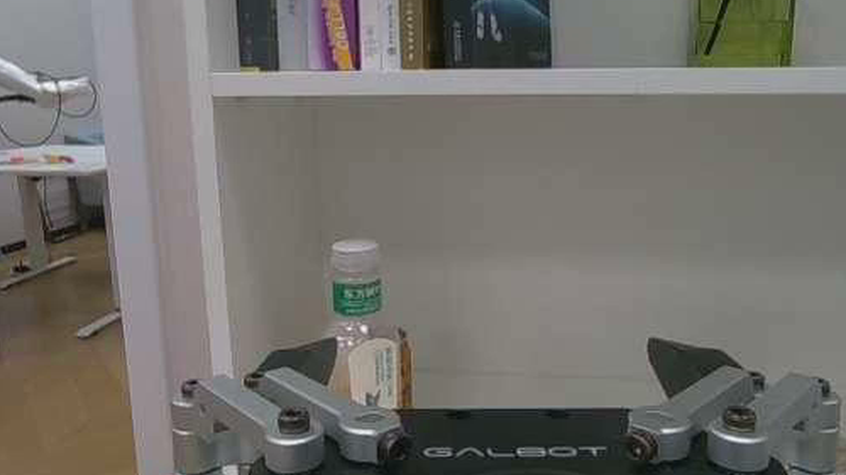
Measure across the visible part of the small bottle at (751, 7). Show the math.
True size ≈ 8.9 cm
Edge pixels: (698, 4), (794, 10)
Apparent size = sqrt((794 - 698)^2 + (10 - 4)^2) = 96 px
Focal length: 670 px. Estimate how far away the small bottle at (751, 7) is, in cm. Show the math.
Distance = focal length * true size / apparent size = 670 * 8.9 / 96 = 62.1 cm
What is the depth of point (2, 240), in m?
4.35
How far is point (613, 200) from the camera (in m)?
0.73
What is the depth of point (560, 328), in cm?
75.7
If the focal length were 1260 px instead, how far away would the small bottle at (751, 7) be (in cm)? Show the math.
Distance = focal length * true size / apparent size = 1260 * 8.9 / 96 = 116.8 cm
